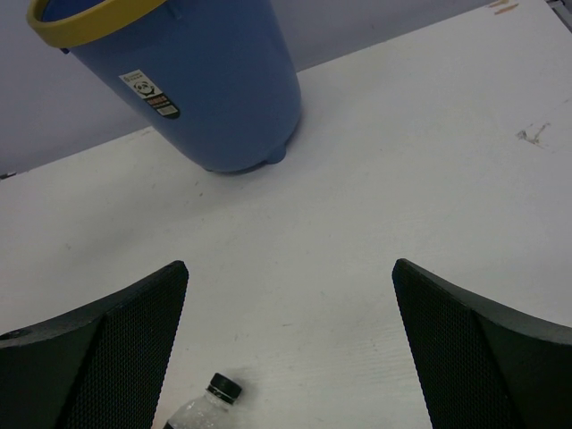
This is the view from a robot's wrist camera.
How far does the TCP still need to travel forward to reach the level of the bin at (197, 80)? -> 25.4 cm
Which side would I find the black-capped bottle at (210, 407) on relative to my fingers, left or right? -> left
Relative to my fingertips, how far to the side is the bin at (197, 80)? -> left: 9.7 cm
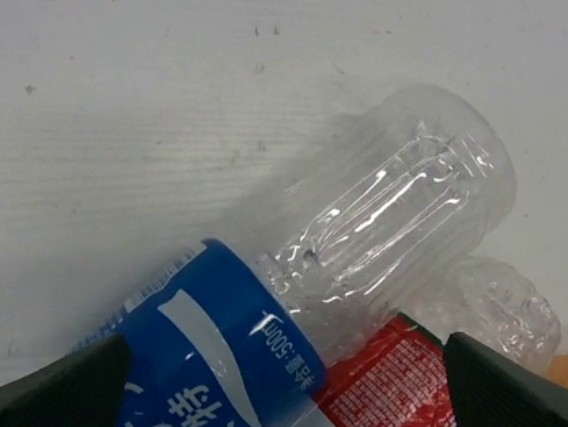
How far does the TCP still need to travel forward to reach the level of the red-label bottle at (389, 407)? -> 0.7 cm
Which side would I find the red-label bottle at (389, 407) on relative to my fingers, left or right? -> right
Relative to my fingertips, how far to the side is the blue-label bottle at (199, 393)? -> left: 2.3 cm
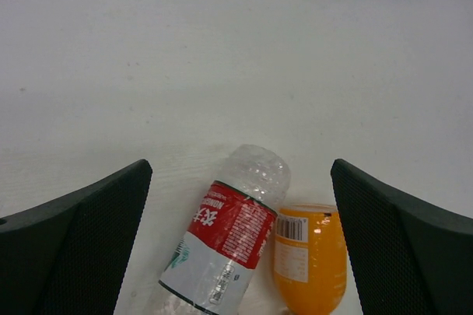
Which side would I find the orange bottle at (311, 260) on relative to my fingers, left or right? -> right
